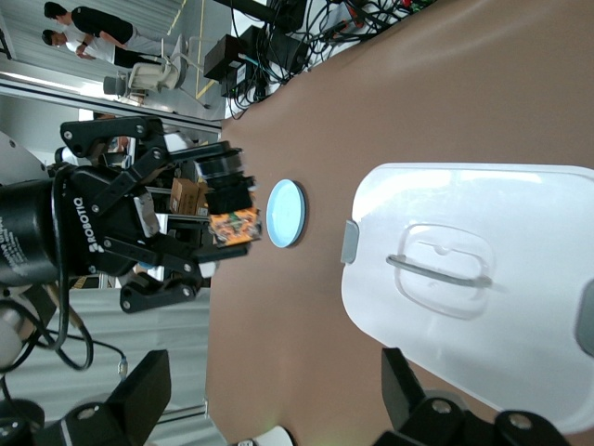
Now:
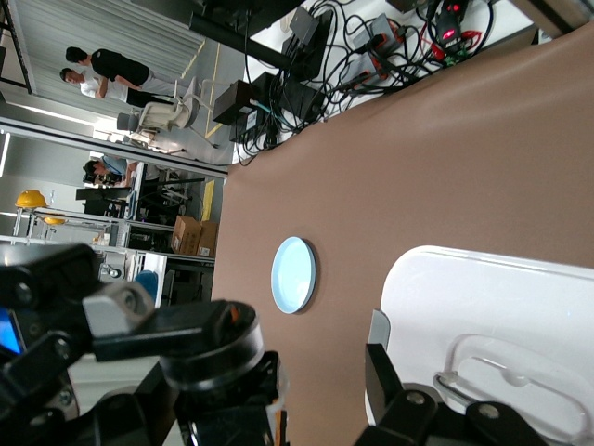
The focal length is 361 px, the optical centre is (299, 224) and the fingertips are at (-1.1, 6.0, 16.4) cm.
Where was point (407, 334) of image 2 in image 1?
[371, 233]
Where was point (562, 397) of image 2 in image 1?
[471, 256]
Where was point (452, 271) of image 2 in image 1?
[403, 180]
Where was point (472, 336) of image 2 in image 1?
[417, 226]
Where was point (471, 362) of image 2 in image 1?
[415, 245]
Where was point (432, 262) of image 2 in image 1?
[389, 175]
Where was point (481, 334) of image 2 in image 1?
[422, 224]
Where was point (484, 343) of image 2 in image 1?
[424, 229]
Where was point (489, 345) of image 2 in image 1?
[427, 230]
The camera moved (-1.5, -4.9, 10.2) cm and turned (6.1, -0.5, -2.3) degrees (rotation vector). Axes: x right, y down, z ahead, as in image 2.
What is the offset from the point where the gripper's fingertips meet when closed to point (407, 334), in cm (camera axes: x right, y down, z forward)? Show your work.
Same point in image 1: (371, 233)
Lens distortion: small
With the camera's turn undone = (371, 233) rotated by (-6.1, 0.5, 2.3) degrees = (374, 275)
Parallax in y = 275 - 334 = -59 px
Pixels from centre = 275 - 224 = 51 px
Depth = (focal length × move down - pixels from centre × move ahead) / parallax = (361 × (-4.9) - 51 × 10.2) / (-59) = (-1768.9 - 520.2) / (-59) = -2289.1 / (-59) = 38.8 cm
Right of the camera ≈ 11.8 cm
Down from the camera ≈ 12.0 cm
From the fingertips = (right, down, depth) - fingertips = (11.8, 12.0, 38.8) - (-1.1, 6.0, 16.4) = (12.9, 6.0, 22.4) cm
Would the fingertips close on that exact spot? no
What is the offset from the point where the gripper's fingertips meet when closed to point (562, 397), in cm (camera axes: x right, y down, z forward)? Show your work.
Same point in image 1: (471, 256)
Lens distortion: small
With the camera's turn undone = (471, 256) rotated by (-6.1, 0.5, 2.3) degrees = (476, 303)
Parallax in y = 303 - 397 = -94 px
Pixels from centre = 303 - 224 = 79 px
Depth = (focal length × move down - pixels from centre × move ahead) / parallax = (361 × (-4.9) - 79 × 10.2) / (-94) = (-1768.9 - 805.8) / (-94) = -2574.7 / (-94) = 27.4 cm
Right of the camera ≈ 20.3 cm
Down from the camera ≈ 13.3 cm
From the fingertips = (right, down, depth) - fingertips = (20.3, 13.3, 27.4) - (-1.1, 6.0, 16.4) = (21.4, 7.3, 11.0) cm
Would the fingertips close on that exact spot? no
